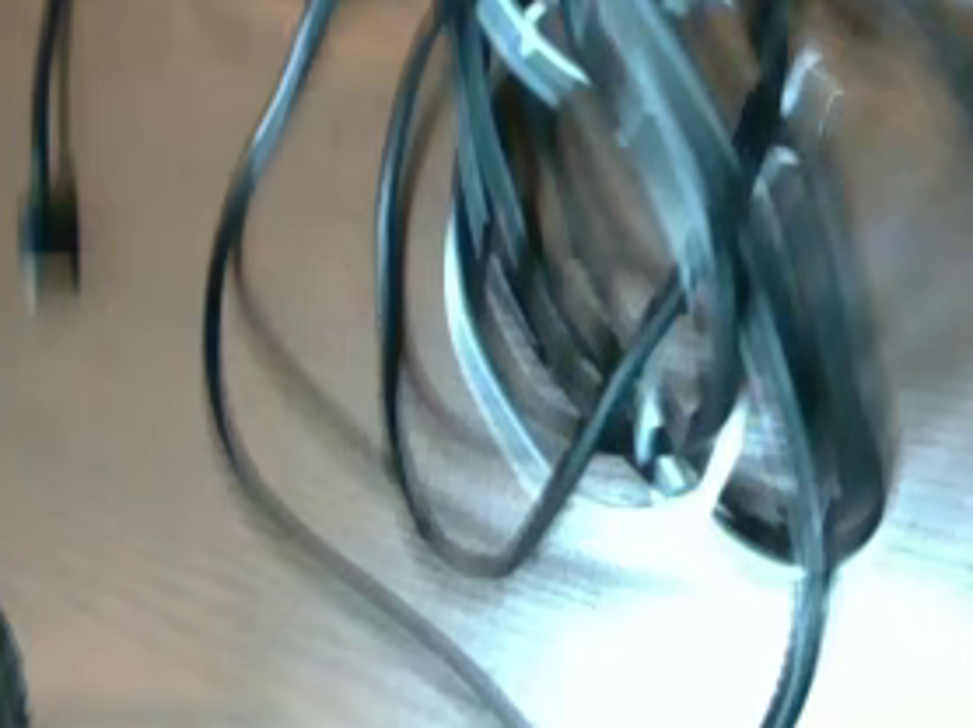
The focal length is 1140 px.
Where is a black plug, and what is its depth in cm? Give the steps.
Position in the image: (54, 204)
Opposite edges: (50, 183), (50, 295)
Apparent size = 295 - 183 = 112 px
Physical size ≈ 3.2 cm
Depth = focal length · physical size / apparent size = 1140 · 3.2 / 112 = 32.6 cm
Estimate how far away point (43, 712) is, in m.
0.352
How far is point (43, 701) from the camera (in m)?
0.352
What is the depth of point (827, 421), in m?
0.235
